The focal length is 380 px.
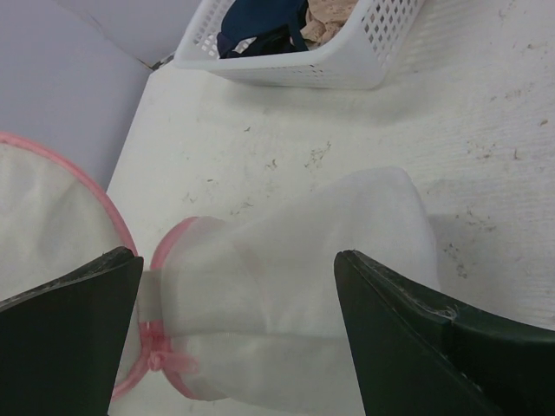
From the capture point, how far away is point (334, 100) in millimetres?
444

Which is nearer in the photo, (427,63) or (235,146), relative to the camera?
(427,63)

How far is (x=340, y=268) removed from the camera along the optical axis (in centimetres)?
14.4

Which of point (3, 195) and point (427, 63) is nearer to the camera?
point (3, 195)

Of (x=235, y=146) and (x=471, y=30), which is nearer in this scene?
(x=471, y=30)

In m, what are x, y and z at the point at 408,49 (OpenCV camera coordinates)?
(0.134, -0.163, 0.398)

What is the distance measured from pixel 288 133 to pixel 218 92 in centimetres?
22.8

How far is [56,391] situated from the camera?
8.1cm

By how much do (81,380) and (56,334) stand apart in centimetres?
2.1

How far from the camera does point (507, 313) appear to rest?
0.256 meters

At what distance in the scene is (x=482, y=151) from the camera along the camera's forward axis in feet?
1.012

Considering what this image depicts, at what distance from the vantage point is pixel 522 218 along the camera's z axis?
0.894ft

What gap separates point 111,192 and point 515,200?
0.740 m

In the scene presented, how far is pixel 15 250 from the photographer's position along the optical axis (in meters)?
0.153

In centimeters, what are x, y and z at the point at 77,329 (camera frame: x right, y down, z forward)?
(-5.1, 3.1, 9.2)

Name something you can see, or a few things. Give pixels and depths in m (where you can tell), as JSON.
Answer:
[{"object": "basket", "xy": [329, 65], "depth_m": 0.337}, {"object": "bag", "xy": [295, 260]}]

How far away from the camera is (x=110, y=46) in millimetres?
885

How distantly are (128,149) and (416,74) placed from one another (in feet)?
2.129
